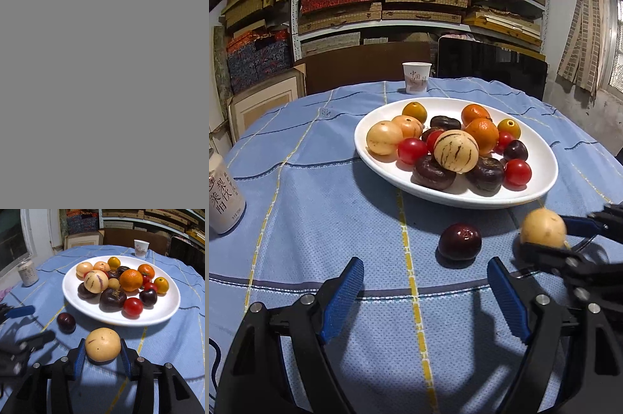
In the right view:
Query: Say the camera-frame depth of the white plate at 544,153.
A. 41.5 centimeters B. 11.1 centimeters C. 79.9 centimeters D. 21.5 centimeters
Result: D
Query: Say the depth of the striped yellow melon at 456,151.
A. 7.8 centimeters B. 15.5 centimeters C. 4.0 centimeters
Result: B
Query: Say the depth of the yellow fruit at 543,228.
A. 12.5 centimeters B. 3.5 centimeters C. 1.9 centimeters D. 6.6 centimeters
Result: A
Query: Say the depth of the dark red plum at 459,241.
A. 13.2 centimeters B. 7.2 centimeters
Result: A
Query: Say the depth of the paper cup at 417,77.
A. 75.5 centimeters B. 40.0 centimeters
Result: B
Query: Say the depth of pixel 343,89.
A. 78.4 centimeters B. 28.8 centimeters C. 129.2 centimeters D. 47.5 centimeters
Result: D
